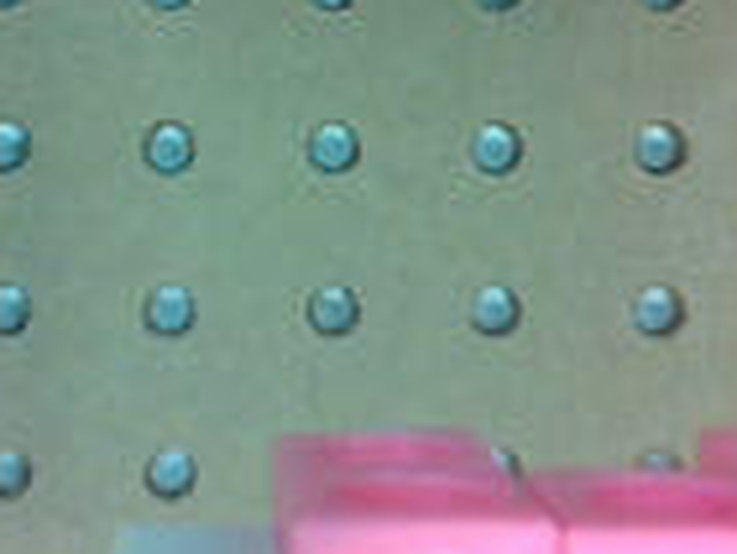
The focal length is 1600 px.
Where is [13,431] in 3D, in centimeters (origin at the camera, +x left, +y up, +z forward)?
(5.5, -2.4, 24.7)

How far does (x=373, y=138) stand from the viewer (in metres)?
0.248

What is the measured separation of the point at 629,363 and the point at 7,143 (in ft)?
0.337

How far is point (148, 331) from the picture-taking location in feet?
0.812

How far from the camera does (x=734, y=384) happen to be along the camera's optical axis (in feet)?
0.851

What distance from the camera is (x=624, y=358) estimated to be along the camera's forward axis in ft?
0.842

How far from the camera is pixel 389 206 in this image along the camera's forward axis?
250mm

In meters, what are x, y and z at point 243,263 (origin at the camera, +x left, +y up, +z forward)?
(0.019, 0.002, 0.248)

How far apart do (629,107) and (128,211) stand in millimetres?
80

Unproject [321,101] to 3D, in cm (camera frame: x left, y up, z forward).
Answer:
(0.7, 2.7, 24.6)

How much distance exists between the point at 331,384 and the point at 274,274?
0.76 inches

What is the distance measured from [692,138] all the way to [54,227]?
10.0cm

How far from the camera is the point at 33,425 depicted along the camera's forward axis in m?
0.247

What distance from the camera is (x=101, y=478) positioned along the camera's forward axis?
0.249 meters

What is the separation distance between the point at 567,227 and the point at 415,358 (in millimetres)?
31

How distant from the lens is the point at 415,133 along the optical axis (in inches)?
9.79

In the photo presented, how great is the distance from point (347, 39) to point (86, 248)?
5.2 cm

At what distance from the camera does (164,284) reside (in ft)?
0.811
